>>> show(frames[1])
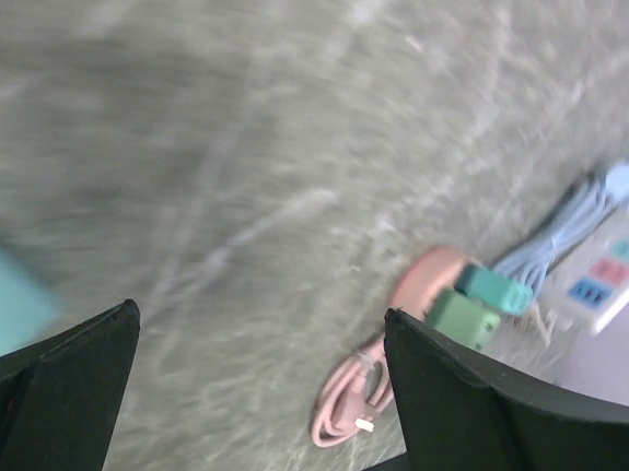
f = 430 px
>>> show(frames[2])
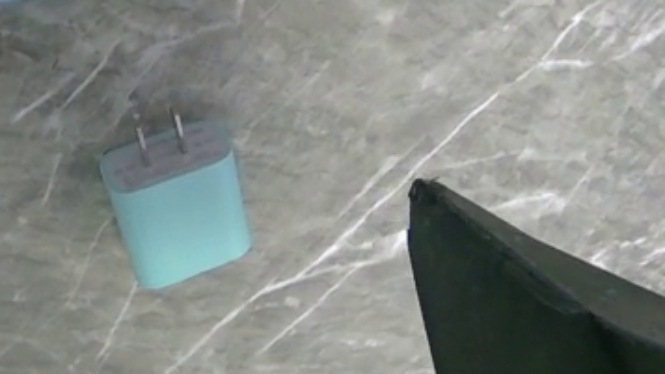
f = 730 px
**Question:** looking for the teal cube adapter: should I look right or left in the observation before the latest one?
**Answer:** right

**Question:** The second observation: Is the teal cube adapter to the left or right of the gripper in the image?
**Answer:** left

